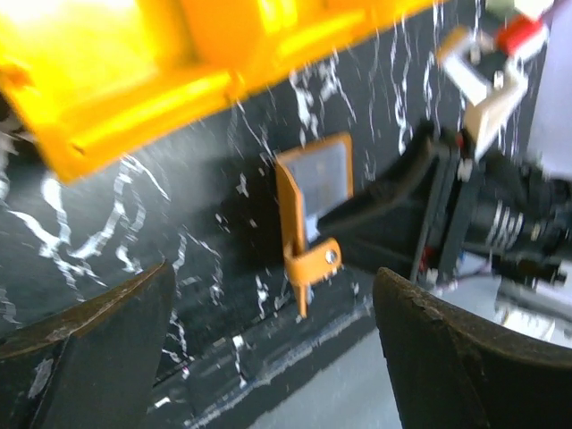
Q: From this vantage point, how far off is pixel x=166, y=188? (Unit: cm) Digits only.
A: 25.9
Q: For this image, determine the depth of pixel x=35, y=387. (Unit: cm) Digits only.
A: 5.9
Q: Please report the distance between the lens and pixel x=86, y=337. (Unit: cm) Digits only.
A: 7.5
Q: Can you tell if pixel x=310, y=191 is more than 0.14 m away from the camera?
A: yes
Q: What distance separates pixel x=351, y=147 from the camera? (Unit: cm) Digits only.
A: 36.0
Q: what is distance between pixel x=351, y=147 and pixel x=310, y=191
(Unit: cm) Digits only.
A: 6.3
